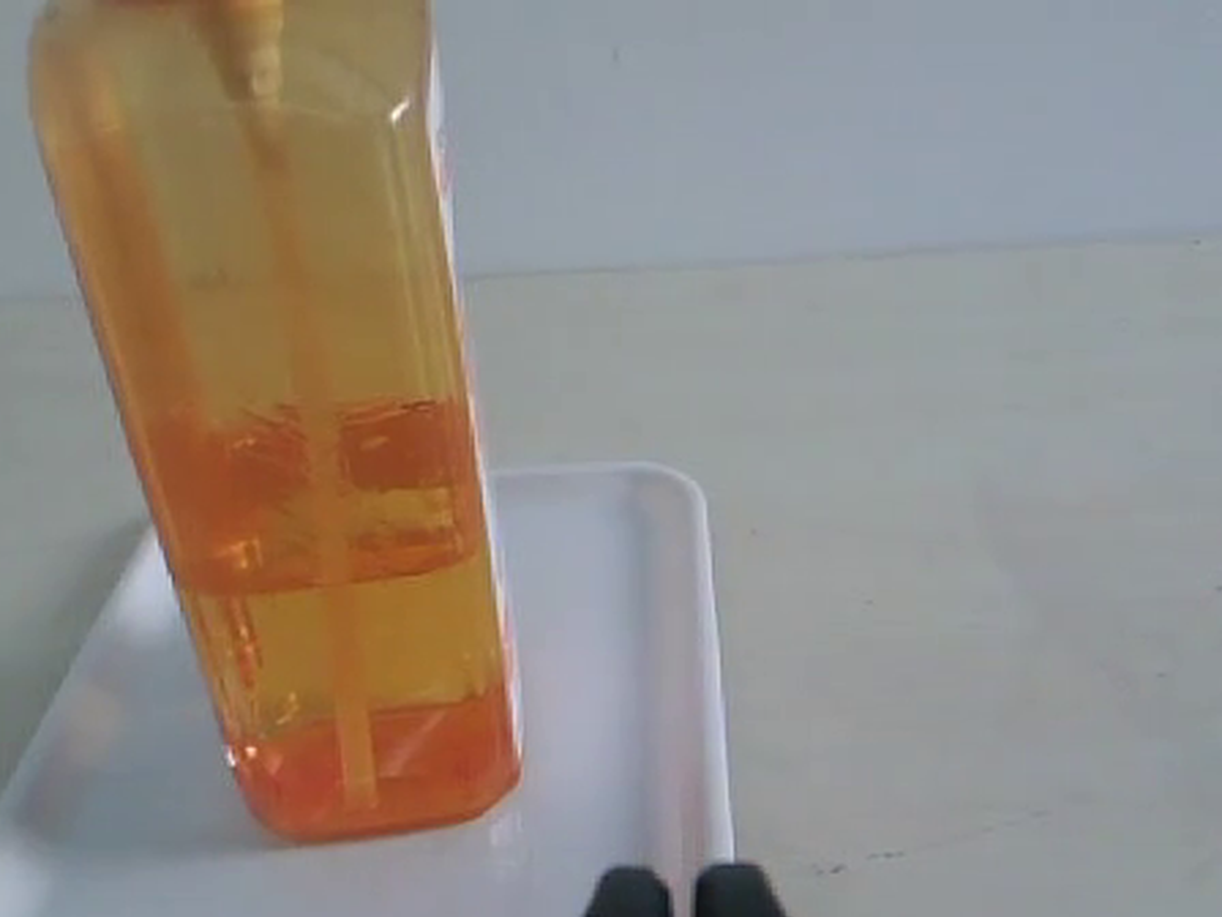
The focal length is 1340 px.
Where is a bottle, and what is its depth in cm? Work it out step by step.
Location: (241, 148)
Edges: (127, 428), (468, 385)
Size in the image = √((468 − 127)² + (428 − 385)²) = 344 px
Physical size ≈ 7.2 cm
Depth = focal length × physical size ÷ size in the image = 1340 × 7.2 ÷ 344 = 28.0 cm
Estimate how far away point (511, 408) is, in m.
0.554
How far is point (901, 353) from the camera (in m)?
0.576
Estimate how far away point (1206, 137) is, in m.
0.628
